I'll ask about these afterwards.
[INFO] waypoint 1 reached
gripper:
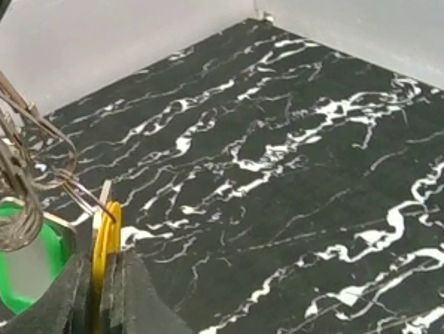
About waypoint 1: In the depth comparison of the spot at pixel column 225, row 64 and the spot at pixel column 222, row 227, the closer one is the spot at pixel column 222, row 227.
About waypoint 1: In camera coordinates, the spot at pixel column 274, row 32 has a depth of 77.2 cm.
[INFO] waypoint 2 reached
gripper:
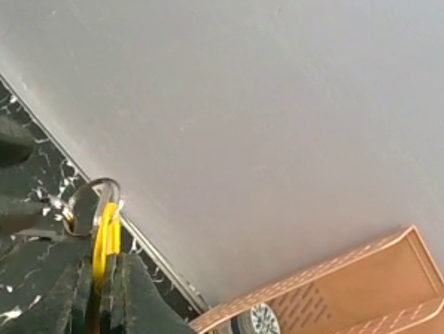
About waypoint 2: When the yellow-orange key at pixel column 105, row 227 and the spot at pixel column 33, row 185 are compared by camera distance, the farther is the spot at pixel column 33, row 185.
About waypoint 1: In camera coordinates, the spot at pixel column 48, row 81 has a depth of 70.1 cm.
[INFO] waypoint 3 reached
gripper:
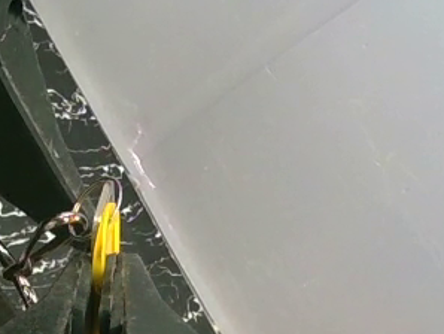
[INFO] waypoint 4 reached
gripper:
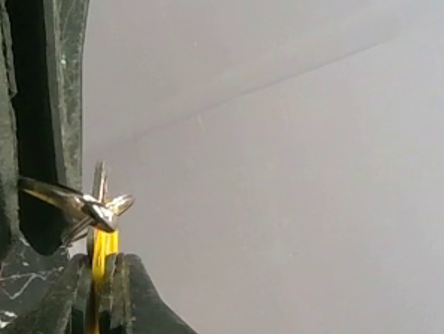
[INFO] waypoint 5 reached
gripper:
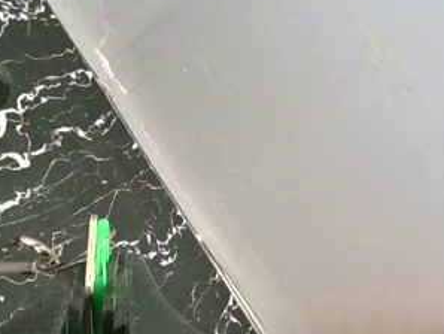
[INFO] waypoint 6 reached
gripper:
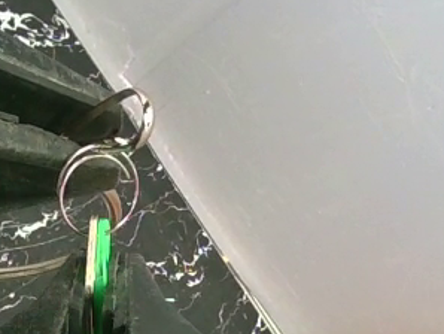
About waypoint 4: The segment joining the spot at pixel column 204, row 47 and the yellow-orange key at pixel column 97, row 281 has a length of 67.4 cm.
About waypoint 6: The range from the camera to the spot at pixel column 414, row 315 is 70.2 cm.
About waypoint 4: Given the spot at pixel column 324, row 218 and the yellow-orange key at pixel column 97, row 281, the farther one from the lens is the spot at pixel column 324, row 218.
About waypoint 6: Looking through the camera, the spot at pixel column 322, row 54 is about 65.9 cm away.
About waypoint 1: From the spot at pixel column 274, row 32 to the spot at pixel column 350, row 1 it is 10.6 cm.
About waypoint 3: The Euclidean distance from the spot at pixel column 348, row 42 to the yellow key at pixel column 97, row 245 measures 59.8 cm.
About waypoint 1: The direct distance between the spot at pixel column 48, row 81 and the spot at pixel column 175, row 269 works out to 34.9 cm.
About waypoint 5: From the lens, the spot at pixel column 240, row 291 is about 75.8 cm away.
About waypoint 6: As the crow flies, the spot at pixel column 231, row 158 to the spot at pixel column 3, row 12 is 32.1 cm.
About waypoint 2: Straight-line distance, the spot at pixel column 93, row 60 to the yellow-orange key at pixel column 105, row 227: 55.7 cm.
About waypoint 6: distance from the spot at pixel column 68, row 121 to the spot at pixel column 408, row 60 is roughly 54.6 cm
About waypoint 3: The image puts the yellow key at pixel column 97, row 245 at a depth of 13.3 cm.
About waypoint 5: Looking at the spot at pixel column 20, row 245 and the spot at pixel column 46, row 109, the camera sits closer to the spot at pixel column 20, row 245.
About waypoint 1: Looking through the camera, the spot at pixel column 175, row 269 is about 46.3 cm away.
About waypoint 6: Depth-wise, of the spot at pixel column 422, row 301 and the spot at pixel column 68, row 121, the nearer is the spot at pixel column 68, row 121.
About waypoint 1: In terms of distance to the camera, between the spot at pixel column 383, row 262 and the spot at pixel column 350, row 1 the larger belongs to the spot at pixel column 350, row 1.
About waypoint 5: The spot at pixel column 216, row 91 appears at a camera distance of 70.4 cm.
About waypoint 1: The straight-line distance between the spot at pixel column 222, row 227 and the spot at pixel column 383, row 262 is 12.8 cm.
